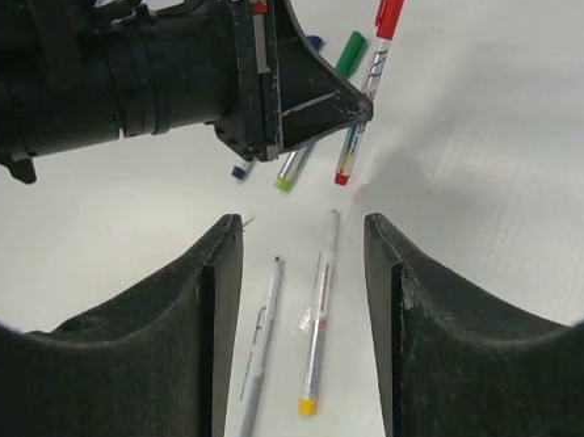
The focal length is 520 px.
The vertical direction in the picture that takes the green-ended pen located at (352, 57) to the yellow cap located at (307, 408) is down.
Looking at the gripper, you'd find the green-ended pen located at (352, 57) off to the right in this shot.
